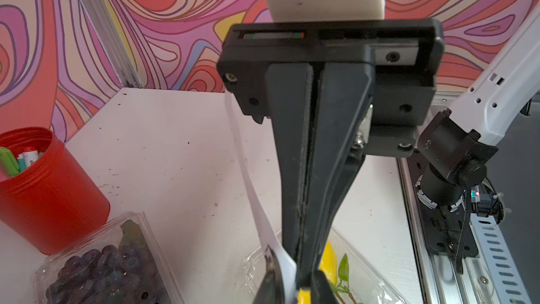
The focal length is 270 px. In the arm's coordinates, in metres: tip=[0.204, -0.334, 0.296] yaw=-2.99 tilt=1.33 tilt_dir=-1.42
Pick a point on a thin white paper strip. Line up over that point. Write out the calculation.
Thin white paper strip: pixel (284, 269)
Spot straight below the gripper: (293, 286)
Offset right in the picture: about -0.003 m
Offset up in the picture: about 0.001 m
Picture right, in the arm's axes = (cos(yaw), sin(yaw)) = (cos(-2.99), sin(-2.99)) = (-0.989, -0.151)
Picture up, in the arm's axes = (-sin(yaw), cos(yaw)) = (0.151, -0.989)
Move = offset right * picture right + offset up * picture up = -0.003 * (-0.989, -0.151) + 0.001 * (0.151, -0.989) = (0.003, -0.001) m
New position = tip + move = (0.204, -0.334) + (0.003, -0.001) = (0.207, -0.335) m
Length of the move = sqrt(0.003^2 + (-0.001)^2) = 0.003 m
Already lined up (within 0.02 m)? 0.003 < 0.02, so yes
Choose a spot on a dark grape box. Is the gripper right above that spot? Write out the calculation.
Dark grape box: pixel (158, 272)
Spot straight below the gripper: (293, 286)
Offset right in the picture: about -0.170 m
Offset up in the picture: about 0.107 m
Picture right, in the arm's axes = (cos(yaw), sin(yaw)) = (cos(-2.99), sin(-2.99)) = (-0.989, -0.151)
Picture up, in the arm's axes = (-sin(yaw), cos(yaw)) = (0.151, -0.989)
Move = offset right * picture right + offset up * picture up = -0.170 * (-0.989, -0.151) + 0.107 * (0.151, -0.989) = (0.184, -0.080) m
New position = tip + move = (0.204, -0.334) + (0.184, -0.080) = (0.388, -0.414) m
Length of the move = sqrt(0.184^2 + (-0.080)^2) = 0.201 m
Lined up (within 0.02 m)? 0.201 >= 0.02, so no
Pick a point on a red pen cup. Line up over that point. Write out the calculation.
Red pen cup: pixel (36, 199)
Spot straight below the gripper: (293, 286)
Offset right in the picture: about -0.340 m
Offset up in the picture: about 0.175 m
Picture right, in the arm's axes = (cos(yaw), sin(yaw)) = (cos(-2.99), sin(-2.99)) = (-0.989, -0.151)
Picture up, in the arm's axes = (-sin(yaw), cos(yaw)) = (0.151, -0.989)
Move = offset right * picture right + offset up * picture up = -0.340 * (-0.989, -0.151) + 0.175 * (0.151, -0.989) = (0.363, -0.122) m
New position = tip + move = (0.204, -0.334) + (0.363, -0.122) = (0.567, -0.456) m
Length of the move = sqrt(0.363^2 + (-0.122)^2) = 0.383 m
Already lined up (within 0.02 m)? 0.383 >= 0.02, so no
